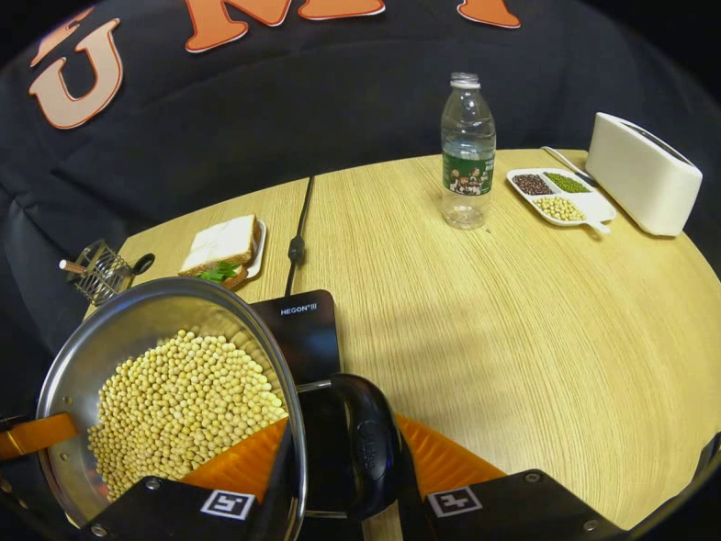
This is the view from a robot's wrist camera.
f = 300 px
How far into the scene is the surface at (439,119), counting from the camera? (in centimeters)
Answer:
about 50.2 centimeters
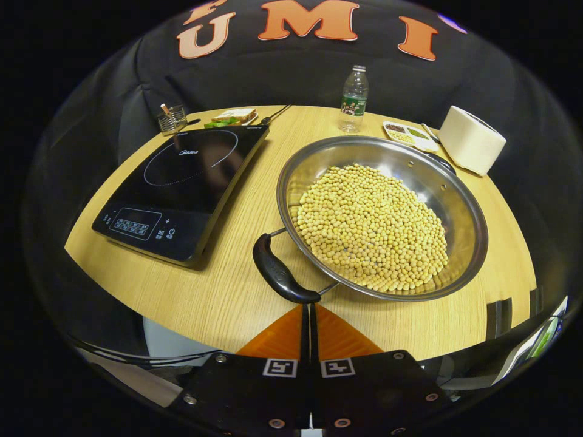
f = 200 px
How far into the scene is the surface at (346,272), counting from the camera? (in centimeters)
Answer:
about 19.1 centimeters
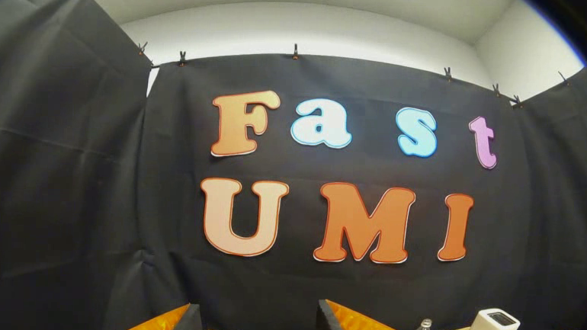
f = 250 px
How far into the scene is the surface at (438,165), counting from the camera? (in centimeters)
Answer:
about 82.9 centimeters
